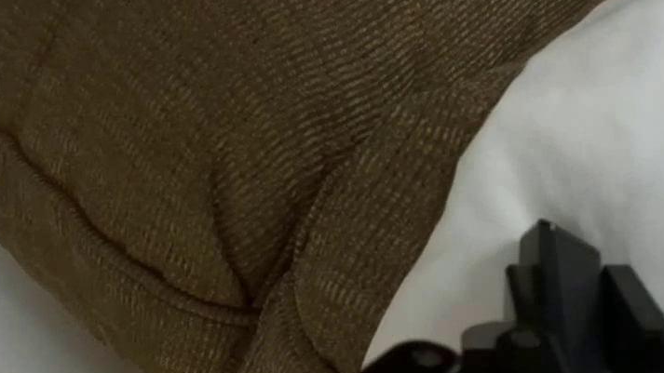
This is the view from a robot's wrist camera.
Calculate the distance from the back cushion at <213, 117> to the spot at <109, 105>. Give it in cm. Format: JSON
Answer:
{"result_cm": 5.8}
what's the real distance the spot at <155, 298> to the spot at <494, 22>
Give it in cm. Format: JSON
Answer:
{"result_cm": 20.3}
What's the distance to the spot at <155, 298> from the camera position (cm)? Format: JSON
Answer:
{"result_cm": 31.5}
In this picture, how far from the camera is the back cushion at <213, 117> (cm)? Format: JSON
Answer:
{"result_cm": 29.4}
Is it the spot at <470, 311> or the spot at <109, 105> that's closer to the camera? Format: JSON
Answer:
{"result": "spot at <470, 311>"}
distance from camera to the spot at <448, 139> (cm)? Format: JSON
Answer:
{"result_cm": 23.8}
